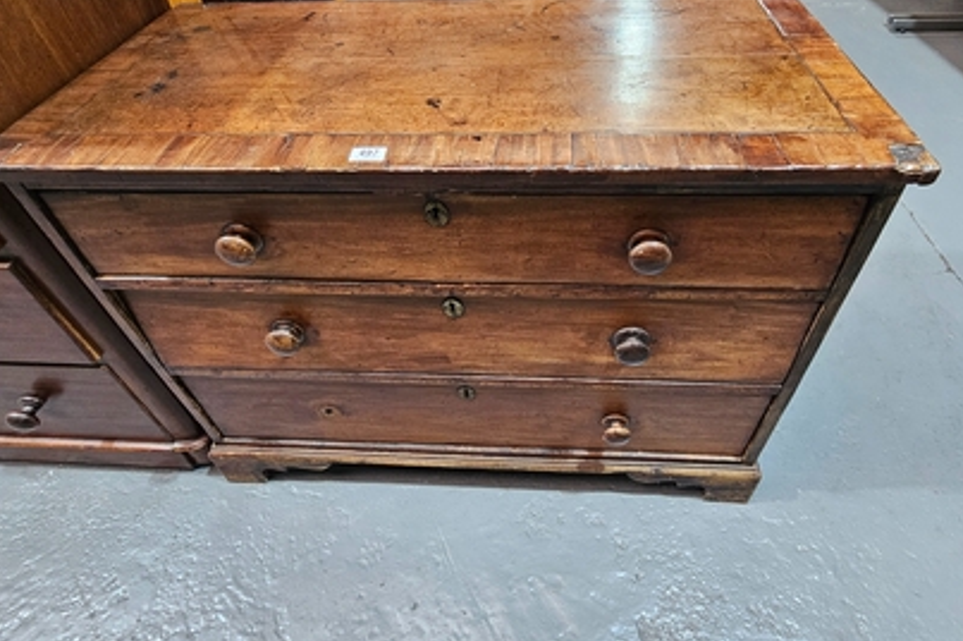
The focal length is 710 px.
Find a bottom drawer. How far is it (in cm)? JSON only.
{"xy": [488, 414], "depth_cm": 107.5}
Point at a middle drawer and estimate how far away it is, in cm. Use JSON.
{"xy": [476, 331], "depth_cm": 93.2}
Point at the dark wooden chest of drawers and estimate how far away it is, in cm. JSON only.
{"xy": [471, 223], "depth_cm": 80.0}
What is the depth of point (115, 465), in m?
1.220
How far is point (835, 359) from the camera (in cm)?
136.3
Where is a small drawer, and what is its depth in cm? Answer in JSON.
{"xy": [469, 235], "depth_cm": 81.3}
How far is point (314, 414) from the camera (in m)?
1.091
